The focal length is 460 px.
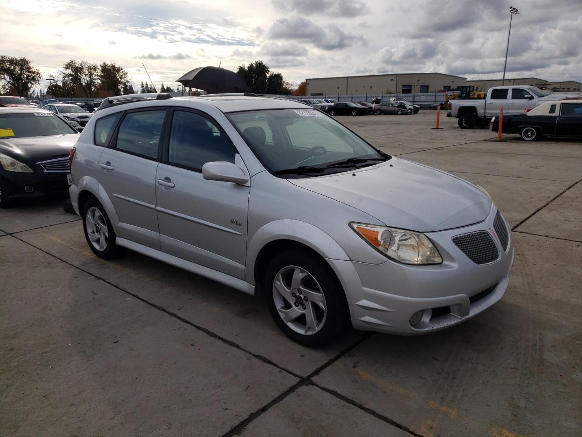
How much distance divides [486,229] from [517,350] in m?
0.85

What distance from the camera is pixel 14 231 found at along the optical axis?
628 centimetres

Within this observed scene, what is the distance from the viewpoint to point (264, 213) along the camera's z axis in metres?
3.21

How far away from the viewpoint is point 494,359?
3.05m

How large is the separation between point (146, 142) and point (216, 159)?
3.32 feet

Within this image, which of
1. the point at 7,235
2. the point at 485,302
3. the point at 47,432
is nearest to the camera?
the point at 47,432

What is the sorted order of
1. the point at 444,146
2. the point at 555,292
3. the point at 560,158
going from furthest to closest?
1. the point at 444,146
2. the point at 560,158
3. the point at 555,292

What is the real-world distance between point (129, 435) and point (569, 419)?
7.65 ft

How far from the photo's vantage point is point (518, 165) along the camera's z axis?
10602 mm

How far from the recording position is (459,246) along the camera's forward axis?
2.90m

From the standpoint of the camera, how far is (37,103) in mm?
38125

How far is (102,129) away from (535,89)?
69.1 ft

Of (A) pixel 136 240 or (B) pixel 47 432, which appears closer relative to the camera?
(B) pixel 47 432

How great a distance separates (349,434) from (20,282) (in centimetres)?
362

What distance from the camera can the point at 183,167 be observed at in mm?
3865

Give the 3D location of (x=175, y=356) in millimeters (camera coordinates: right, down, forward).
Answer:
(-783, 935, 3150)

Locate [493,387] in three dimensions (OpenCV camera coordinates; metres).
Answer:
(1.21, 1.00, 2.77)

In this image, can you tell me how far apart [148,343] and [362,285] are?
161cm

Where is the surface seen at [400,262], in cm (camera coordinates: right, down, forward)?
(65, 26, 275)

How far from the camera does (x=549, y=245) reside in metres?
5.13

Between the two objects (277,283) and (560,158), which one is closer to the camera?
(277,283)

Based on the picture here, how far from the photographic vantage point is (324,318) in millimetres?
3029
